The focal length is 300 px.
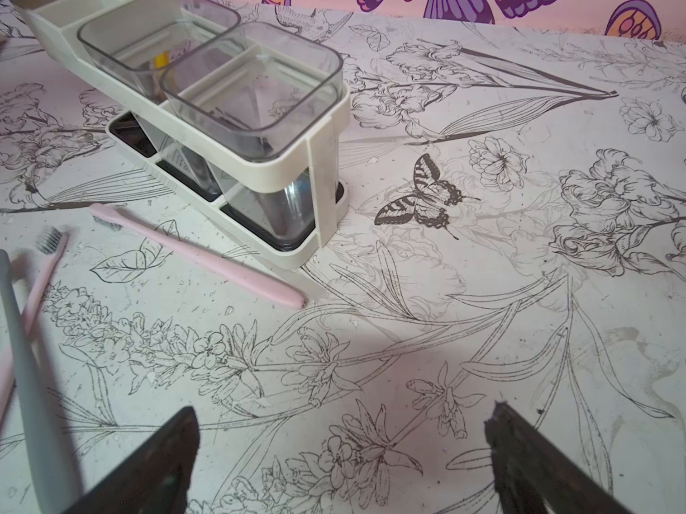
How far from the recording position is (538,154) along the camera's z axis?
287mm

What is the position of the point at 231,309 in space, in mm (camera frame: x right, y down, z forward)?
(-78, 34, 214)

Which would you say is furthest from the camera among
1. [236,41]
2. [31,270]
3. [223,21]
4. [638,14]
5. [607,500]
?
[638,14]

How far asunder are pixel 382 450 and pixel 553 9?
54.5 cm

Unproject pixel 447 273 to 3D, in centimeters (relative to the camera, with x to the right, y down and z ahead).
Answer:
(7.7, 1.1, 22.7)

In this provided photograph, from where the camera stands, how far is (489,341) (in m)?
0.204

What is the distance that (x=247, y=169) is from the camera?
144 mm

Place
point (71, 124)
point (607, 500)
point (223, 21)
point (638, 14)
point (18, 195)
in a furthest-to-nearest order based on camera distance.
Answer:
point (638, 14), point (71, 124), point (18, 195), point (223, 21), point (607, 500)

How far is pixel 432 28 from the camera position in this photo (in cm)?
39.7

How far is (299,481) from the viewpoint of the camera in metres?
0.168

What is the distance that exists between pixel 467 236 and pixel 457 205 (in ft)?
0.095

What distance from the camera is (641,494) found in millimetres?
166

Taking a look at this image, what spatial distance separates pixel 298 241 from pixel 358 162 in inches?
4.12

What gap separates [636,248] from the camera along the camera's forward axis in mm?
238

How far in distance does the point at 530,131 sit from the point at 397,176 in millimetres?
150

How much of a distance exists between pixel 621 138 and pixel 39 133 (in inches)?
22.60

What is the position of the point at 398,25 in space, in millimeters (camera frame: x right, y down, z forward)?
(74, -290, 402)

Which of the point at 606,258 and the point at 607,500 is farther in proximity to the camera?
the point at 606,258

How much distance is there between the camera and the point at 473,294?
22.0cm

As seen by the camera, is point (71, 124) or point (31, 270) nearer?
point (31, 270)

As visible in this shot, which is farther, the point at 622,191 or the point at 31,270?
the point at 622,191

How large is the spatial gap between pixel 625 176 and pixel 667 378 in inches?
6.64

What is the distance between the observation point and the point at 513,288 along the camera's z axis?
8.75 inches
